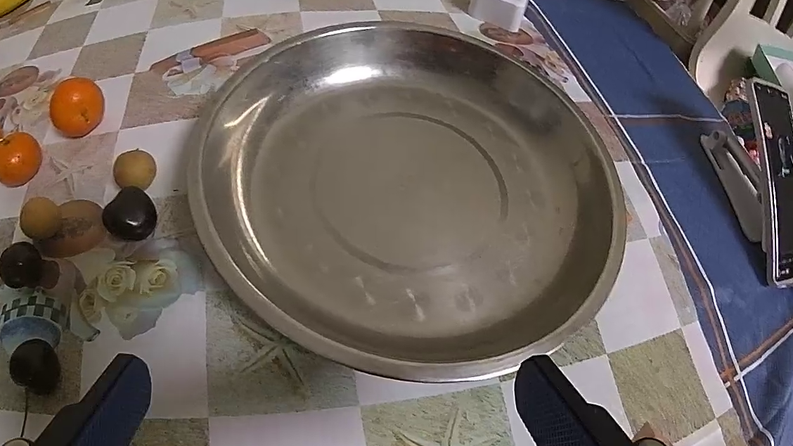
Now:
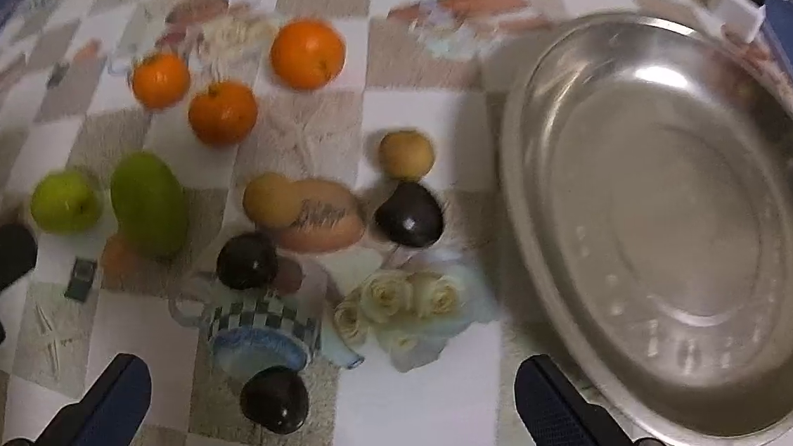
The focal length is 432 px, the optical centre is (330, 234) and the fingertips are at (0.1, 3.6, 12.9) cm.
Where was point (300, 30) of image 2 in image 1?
[67, 86]
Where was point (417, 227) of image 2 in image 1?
[138, 224]
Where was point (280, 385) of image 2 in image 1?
[33, 353]
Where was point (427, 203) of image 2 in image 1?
[146, 205]
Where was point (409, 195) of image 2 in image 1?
[130, 200]
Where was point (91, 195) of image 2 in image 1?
out of view
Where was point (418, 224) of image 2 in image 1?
[138, 221]
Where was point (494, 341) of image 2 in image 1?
[200, 308]
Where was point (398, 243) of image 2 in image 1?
[127, 239]
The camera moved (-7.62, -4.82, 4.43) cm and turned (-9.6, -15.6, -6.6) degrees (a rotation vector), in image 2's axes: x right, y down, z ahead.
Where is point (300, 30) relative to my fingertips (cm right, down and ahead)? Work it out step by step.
In image 1: (67, 86)
Lens distortion: too large to triangulate
Depth by eye ≈ 20.3 cm
Right of the camera ≈ -1.5 cm
Down from the camera ≈ -10.4 cm
Offset = (right, down, depth) - fingertips = (-1.5, -10.4, 20.3) - (0.1, 3.6, 12.9) = (-1.6, -14.0, 7.4) cm
Between the fingers? no
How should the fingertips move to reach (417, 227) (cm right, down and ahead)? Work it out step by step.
In image 1: (138, 224)
Lens distortion: too large to triangulate
Depth by eye ≈ 17.2 cm
Right of the camera = (x - centre x) · depth / focal length = (417 - 330) · 17.2 / 432 = 3.5 cm
Down from the camera = (y - centre y) · depth / focal length = (227 - 234) · 17.2 / 432 = -0.3 cm
Offset = (right, down, depth) - fingertips = (3.5, -0.3, 17.2) - (0.1, 3.6, 12.9) = (3.4, -3.9, 4.3) cm
Between the fingers? no
